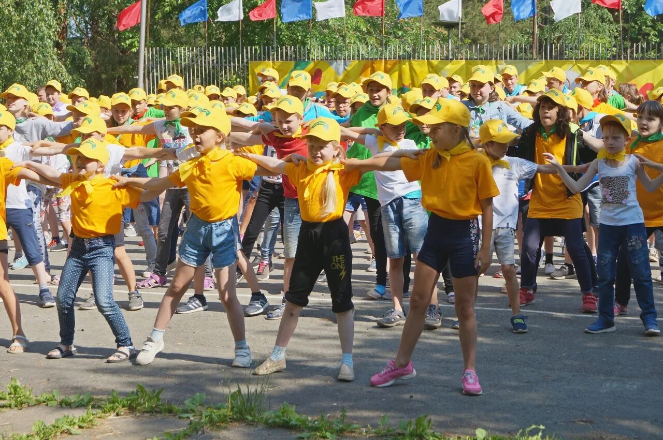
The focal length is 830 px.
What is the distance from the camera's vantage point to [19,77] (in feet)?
84.2

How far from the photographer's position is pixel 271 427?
467cm

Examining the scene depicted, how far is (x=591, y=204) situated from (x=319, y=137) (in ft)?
15.1

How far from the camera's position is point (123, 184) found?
249 inches

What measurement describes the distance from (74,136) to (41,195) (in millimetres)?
1720

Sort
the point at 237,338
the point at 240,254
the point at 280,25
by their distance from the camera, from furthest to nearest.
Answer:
the point at 280,25, the point at 240,254, the point at 237,338

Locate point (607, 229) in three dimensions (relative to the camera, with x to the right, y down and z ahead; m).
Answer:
(2.27, 0.07, 6.80)

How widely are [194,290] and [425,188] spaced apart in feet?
11.3

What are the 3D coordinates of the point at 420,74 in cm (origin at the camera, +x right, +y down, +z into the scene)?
(223, -362, 2058)

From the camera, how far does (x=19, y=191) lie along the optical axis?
320 inches

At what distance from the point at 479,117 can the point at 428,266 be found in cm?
411

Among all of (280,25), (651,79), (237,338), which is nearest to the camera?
(237,338)

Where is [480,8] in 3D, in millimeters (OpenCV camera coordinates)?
(8691, -12348, 48219)

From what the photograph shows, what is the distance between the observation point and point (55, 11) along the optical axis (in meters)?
30.7

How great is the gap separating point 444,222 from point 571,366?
1.50 m

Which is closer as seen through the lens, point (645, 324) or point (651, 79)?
point (645, 324)

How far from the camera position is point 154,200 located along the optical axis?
1028cm

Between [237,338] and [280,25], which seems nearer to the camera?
[237,338]

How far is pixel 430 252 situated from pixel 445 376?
3.04 ft

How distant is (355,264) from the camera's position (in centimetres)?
1045

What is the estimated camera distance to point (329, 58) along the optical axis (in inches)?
911

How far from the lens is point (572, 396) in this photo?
16.9ft

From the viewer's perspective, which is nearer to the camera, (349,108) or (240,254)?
(240,254)
